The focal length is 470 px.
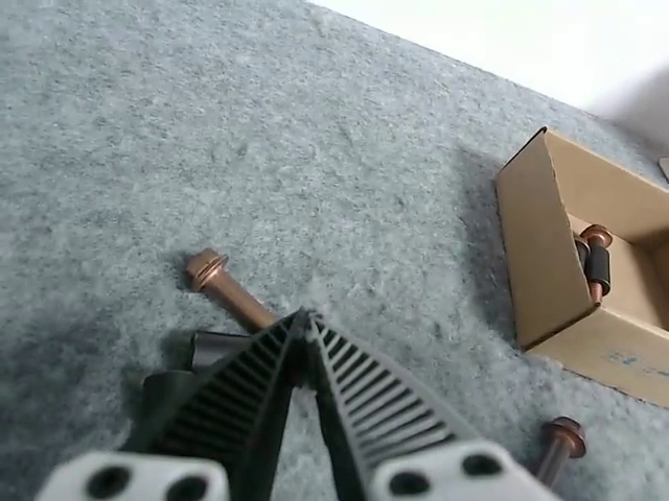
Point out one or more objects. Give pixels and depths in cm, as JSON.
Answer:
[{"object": "black sleeve", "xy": [215, 347], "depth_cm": 16.7}]

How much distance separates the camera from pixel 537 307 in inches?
9.94

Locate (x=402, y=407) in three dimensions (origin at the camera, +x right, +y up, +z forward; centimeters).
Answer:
(1.3, -3.0, 8.9)

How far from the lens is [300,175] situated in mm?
260

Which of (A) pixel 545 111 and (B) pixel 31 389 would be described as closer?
(B) pixel 31 389

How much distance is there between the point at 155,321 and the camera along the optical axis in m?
0.18

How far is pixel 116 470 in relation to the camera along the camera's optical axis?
0.07 meters

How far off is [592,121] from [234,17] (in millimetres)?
389

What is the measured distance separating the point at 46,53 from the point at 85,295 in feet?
0.46

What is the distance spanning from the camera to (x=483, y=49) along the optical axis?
1.460 feet

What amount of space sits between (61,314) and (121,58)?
0.16 metres

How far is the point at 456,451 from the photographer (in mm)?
75

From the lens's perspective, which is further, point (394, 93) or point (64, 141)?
point (394, 93)

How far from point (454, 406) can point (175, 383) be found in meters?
0.12

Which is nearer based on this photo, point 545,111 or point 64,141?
point 64,141

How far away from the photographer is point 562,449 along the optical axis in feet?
0.70

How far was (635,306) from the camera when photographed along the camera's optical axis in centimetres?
32.4

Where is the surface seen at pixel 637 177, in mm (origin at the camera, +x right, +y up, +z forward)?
(212, 51, 331)
